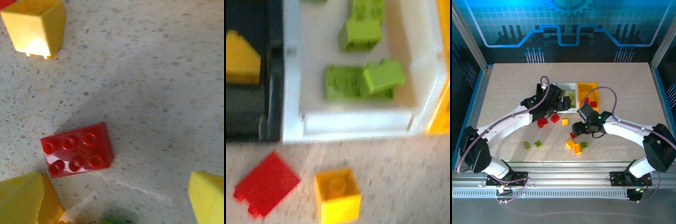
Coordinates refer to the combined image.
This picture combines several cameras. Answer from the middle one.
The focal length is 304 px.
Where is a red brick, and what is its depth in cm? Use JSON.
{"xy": [266, 184], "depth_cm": 22.0}
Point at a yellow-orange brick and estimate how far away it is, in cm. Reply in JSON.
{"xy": [338, 196], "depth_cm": 23.5}
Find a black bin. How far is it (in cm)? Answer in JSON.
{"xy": [272, 17], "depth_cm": 20.2}
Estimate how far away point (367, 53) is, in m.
0.30
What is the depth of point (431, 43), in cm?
23.3
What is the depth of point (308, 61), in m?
0.28
